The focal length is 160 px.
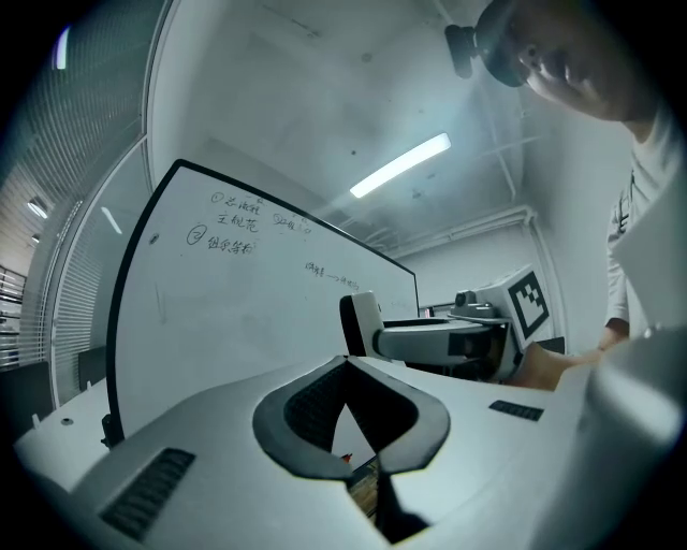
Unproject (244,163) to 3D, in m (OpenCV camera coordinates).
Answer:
(-1.559, -1.747, 2.007)

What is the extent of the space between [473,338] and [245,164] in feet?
10.148

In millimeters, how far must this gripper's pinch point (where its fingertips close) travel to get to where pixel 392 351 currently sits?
39

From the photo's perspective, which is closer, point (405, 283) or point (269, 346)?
point (269, 346)

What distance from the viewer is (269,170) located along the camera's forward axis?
2322 mm

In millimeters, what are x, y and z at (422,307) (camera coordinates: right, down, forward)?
(1432, 594, 2761)

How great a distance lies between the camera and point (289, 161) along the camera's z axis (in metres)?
2.218

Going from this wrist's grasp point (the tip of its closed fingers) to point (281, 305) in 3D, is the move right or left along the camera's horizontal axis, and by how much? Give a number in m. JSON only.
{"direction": "left", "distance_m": 0.159}

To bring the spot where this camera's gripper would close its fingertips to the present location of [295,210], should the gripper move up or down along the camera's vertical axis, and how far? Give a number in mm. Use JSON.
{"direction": "up", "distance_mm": 255}

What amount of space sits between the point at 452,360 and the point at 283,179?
316.6 centimetres

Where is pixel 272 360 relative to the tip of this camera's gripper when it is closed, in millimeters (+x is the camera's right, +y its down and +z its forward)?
(-170, 140, 216)

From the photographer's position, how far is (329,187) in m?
2.730

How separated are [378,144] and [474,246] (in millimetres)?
2254

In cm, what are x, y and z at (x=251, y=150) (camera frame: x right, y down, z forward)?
(-143.0, -193.4, 195.1)

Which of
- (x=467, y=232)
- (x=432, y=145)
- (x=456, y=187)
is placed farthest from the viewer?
(x=467, y=232)

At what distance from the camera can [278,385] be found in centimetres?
6.7

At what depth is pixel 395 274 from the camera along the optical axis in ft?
2.715

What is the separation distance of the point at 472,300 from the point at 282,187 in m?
3.024

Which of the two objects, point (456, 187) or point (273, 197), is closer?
point (273, 197)

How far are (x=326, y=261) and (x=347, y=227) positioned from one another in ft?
9.620

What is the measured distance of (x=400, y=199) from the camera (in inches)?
80.51

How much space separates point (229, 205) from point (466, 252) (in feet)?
10.372

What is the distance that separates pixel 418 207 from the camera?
2.126 m

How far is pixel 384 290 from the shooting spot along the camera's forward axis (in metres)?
0.719

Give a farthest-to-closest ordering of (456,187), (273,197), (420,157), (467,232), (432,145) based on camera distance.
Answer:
(467,232) > (456,187) > (420,157) > (432,145) > (273,197)

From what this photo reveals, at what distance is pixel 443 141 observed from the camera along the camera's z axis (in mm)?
1105

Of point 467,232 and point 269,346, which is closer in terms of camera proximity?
point 269,346
